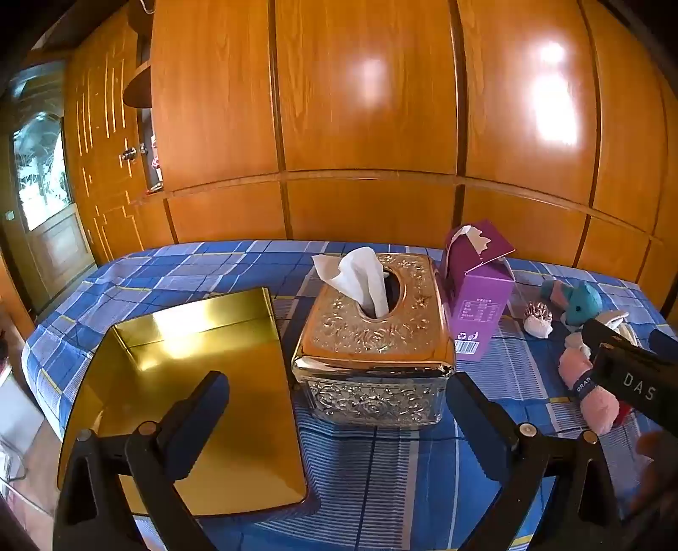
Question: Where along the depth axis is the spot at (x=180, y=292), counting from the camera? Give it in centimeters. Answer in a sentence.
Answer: The camera sees the spot at (x=180, y=292) at a depth of 44.5 cm.

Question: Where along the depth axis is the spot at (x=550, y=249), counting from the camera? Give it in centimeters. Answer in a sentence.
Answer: The camera sees the spot at (x=550, y=249) at a depth of 48.8 cm.

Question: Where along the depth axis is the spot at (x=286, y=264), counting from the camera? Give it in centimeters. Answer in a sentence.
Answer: The camera sees the spot at (x=286, y=264) at a depth of 49.7 cm.

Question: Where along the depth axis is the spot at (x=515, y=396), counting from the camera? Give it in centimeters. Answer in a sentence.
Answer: The camera sees the spot at (x=515, y=396) at a depth of 23.0 cm.

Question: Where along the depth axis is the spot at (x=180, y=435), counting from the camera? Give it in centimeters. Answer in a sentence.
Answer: The camera sees the spot at (x=180, y=435) at a depth of 6.1 cm.

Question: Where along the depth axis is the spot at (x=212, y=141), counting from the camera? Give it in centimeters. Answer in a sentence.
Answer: The camera sees the spot at (x=212, y=141) at a depth of 49.4 cm.

